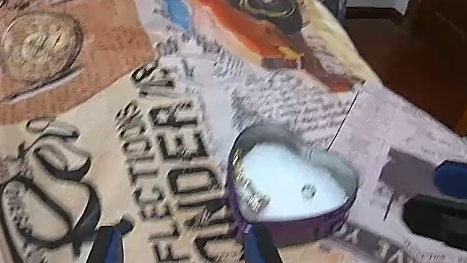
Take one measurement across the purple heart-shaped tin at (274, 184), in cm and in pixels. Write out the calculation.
Real size ≈ 9.2 cm
Edge pixels: (227, 162), (345, 219)
Size in pixels = √((345 − 227)² + (219 − 162)²) = 131 px
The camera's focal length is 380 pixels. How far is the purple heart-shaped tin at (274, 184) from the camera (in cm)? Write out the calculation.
Depth = focal length × real size / size in pixels = 380 × 9.2 / 131 = 26.7 cm
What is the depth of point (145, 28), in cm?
51.1
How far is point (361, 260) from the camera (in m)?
0.237
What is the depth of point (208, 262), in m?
0.234
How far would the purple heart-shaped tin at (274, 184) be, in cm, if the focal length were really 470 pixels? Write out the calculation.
Depth = focal length × real size / size in pixels = 470 × 9.2 / 131 = 33.0 cm
